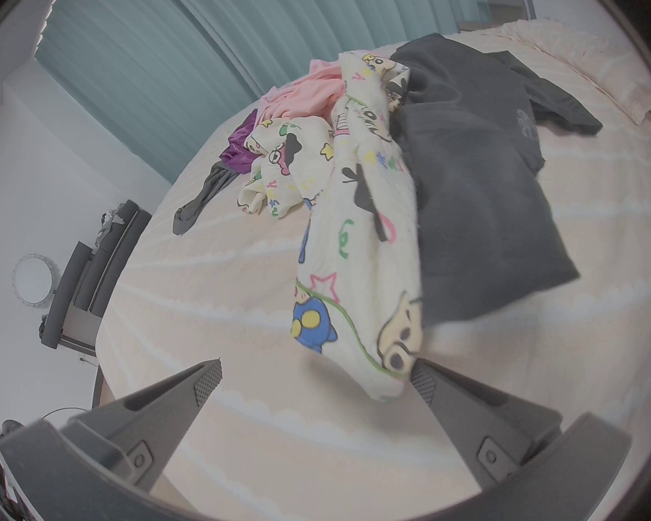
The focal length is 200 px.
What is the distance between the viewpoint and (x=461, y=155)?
9.8 centimetres

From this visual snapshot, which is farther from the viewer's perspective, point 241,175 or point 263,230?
point 241,175

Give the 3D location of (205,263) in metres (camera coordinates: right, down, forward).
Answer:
(-0.173, 0.004, 0.255)

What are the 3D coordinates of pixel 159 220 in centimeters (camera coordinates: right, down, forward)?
(-59.4, -15.0, 56.0)

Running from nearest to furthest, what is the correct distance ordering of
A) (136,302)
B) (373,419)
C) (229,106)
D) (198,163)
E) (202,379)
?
1. (202,379)
2. (373,419)
3. (136,302)
4. (198,163)
5. (229,106)

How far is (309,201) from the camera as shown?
177mm

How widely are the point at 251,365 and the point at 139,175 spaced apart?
2568 millimetres

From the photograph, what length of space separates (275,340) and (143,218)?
2.404 m

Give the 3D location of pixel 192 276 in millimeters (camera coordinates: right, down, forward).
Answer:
(-198, 24, 255)

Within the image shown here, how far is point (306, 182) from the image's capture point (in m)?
0.174

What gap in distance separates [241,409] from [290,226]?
182 mm

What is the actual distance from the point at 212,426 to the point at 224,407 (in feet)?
0.088

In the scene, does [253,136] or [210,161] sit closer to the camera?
[253,136]

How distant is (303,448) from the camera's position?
0.099m

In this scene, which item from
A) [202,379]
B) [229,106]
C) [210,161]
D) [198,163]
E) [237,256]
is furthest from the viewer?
[229,106]

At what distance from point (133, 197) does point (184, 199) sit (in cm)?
191.4

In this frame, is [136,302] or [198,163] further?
[198,163]

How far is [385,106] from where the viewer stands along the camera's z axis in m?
0.145

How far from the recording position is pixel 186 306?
227 millimetres

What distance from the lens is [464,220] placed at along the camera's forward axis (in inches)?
3.32

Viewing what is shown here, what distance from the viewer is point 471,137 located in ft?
0.334

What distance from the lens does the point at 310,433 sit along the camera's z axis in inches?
4.07

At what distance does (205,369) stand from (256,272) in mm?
132
